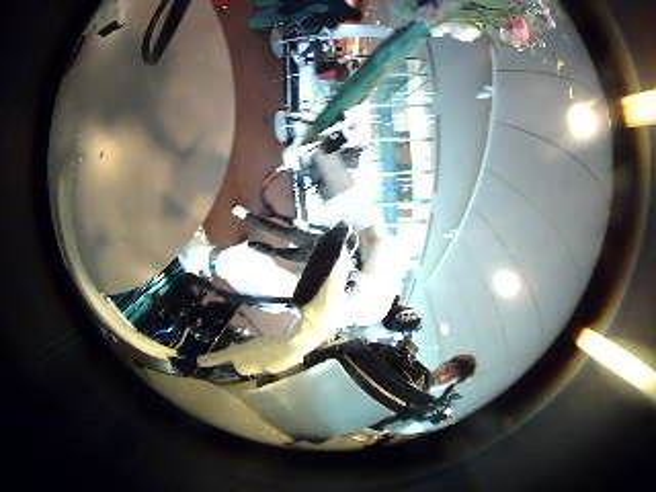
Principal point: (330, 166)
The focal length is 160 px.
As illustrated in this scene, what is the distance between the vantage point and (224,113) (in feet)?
1.627

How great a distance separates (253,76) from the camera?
180.4 centimetres

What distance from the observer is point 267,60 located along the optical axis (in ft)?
6.992

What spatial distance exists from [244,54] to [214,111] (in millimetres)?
1825

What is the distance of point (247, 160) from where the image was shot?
5.790ft

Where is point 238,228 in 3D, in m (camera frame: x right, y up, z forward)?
(-1.031, -0.698, 1.514)

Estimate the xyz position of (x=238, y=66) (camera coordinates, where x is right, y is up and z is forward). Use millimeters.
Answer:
(-1108, 1207, 1490)

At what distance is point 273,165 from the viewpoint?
245.3 centimetres

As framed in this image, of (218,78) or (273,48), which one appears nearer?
(218,78)

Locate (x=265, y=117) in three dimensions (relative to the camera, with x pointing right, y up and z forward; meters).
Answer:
(-0.993, 0.743, 2.205)

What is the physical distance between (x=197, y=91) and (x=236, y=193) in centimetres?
145.1

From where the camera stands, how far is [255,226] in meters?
1.469

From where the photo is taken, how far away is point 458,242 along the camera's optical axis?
1.724m

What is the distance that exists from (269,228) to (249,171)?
79.6 centimetres

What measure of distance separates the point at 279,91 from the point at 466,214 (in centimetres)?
364.2

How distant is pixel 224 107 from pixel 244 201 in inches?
58.40

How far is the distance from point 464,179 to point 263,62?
3.463m

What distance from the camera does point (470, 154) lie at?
163.0 cm

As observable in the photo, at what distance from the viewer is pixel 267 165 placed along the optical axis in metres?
2.261

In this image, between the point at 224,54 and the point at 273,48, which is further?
the point at 273,48
